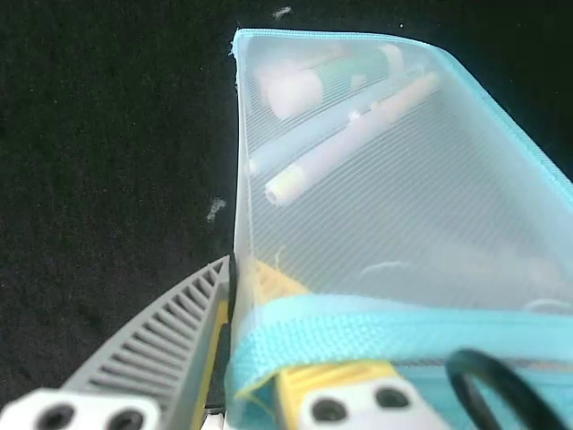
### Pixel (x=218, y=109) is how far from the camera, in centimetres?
28.6 centimetres.

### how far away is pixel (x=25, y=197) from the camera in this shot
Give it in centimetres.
29.0 centimetres.

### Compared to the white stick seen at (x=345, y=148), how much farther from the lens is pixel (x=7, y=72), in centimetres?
4.7 centimetres.

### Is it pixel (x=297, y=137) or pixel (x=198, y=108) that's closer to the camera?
Pixel (x=297, y=137).

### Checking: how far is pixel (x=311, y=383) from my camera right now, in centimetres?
7.8 centimetres.

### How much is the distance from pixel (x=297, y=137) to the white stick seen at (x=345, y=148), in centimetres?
3.0 centimetres.

